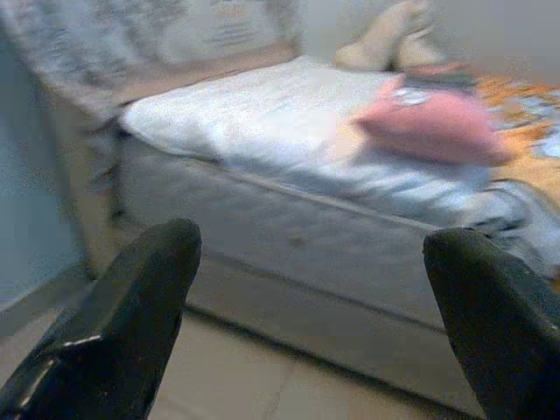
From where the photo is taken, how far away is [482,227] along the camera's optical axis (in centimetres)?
62.3

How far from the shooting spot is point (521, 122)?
981mm

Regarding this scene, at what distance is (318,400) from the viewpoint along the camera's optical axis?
86.2cm

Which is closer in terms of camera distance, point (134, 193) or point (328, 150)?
point (328, 150)

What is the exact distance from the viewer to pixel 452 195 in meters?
0.660

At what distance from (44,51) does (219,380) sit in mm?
879

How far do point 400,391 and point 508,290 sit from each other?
37.45 inches

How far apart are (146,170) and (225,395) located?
0.579 metres

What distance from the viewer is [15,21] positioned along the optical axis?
2.486 ft

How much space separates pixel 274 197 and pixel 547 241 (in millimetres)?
499

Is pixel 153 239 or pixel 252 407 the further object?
pixel 252 407

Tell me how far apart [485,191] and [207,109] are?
640 millimetres

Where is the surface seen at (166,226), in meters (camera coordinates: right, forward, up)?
(-0.030, 0.094, -0.004)

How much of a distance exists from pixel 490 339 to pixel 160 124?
34.39 inches

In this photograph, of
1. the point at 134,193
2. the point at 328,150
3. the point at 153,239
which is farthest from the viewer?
the point at 134,193

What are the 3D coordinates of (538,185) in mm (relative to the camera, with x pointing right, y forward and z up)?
(439, 607, 44)

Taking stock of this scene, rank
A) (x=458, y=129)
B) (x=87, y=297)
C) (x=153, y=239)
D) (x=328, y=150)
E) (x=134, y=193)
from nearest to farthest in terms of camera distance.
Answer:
(x=87, y=297)
(x=153, y=239)
(x=458, y=129)
(x=328, y=150)
(x=134, y=193)

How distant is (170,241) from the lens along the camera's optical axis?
0.085 m

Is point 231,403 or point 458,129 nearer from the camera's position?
point 458,129

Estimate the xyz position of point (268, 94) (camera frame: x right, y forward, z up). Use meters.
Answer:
(-0.042, 1.072, 0.350)

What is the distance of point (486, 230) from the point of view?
0.622 metres

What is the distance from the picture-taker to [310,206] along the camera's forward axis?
747 millimetres

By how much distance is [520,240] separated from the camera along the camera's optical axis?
608 millimetres
